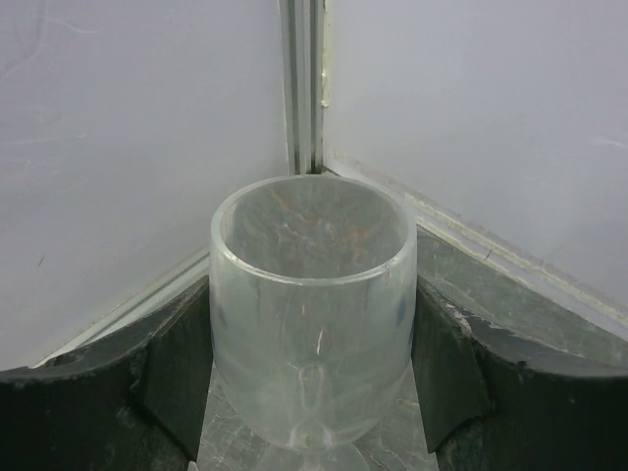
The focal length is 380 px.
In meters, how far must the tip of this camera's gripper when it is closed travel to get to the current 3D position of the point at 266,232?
0.027

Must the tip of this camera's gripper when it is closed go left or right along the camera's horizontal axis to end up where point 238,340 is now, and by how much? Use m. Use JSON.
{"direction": "left", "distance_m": 0.022}

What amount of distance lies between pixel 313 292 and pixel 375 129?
1.061 feet

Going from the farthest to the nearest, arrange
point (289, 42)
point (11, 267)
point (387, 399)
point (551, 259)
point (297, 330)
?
1. point (289, 42)
2. point (551, 259)
3. point (11, 267)
4. point (387, 399)
5. point (297, 330)

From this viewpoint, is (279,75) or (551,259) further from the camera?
(279,75)

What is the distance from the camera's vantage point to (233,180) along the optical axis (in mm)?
414

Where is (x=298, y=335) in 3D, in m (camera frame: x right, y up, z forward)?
(-0.006, -0.028, 0.105)

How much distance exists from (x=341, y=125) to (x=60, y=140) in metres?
0.265

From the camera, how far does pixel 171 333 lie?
0.316ft

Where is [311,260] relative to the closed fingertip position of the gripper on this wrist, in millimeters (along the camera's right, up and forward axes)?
(-1, 9, 10)

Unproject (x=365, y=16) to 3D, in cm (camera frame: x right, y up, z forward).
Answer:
(4.0, 19.2, 33.4)

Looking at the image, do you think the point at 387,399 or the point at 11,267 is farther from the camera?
the point at 11,267

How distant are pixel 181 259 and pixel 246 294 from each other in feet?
1.072

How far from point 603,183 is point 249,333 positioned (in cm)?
27.7

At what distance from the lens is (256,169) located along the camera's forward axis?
0.435 metres

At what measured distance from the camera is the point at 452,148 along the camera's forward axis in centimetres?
33.9

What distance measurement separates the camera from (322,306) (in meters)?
0.102

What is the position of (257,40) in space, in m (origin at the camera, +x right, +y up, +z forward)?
(-0.057, 0.179, 0.350)

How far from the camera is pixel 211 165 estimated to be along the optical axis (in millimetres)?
381

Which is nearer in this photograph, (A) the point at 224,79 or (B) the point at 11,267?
(B) the point at 11,267

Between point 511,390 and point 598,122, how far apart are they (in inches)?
10.16

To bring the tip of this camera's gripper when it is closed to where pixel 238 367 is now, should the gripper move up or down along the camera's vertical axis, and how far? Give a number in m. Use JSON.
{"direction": "down", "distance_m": 0.022}

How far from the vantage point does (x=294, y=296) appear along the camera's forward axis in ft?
0.331

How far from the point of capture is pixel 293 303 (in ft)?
0.334

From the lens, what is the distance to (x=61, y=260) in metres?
0.307

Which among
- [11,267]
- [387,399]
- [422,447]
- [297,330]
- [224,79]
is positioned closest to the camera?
[297,330]

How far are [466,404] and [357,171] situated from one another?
1.226 feet
